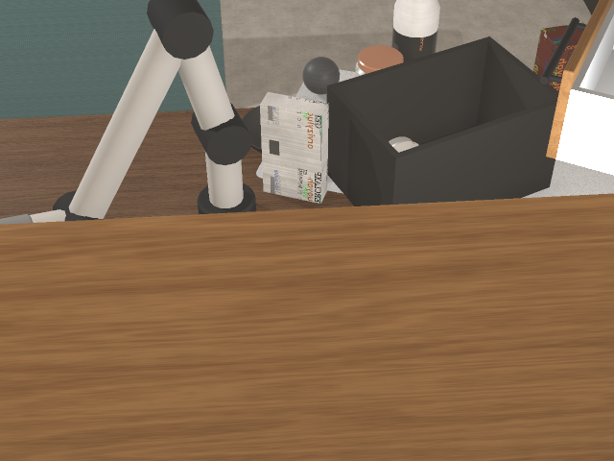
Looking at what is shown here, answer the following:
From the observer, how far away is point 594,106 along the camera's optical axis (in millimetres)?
1135

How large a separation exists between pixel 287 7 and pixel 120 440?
2853mm

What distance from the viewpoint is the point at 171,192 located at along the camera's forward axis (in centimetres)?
158.0

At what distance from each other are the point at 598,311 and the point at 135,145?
0.68 metres

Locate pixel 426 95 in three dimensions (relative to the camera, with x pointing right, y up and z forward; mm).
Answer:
(193, 218, 1602)

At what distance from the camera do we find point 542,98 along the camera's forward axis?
1512 millimetres

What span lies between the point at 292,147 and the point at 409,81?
0.22 m

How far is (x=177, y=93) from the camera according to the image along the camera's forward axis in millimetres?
3162

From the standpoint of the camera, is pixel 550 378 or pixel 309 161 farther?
pixel 309 161

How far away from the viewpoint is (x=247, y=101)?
3.27m

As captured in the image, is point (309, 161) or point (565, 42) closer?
point (565, 42)

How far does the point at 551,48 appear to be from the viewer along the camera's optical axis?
154.0 cm

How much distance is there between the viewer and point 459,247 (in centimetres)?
91.1

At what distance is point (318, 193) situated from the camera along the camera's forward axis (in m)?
1.54

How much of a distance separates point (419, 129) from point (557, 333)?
69.8 cm

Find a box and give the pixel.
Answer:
(295, 147)

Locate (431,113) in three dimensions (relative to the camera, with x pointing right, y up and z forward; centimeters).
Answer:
(20.5, 19.2, 163.5)

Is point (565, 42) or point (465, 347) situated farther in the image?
point (565, 42)
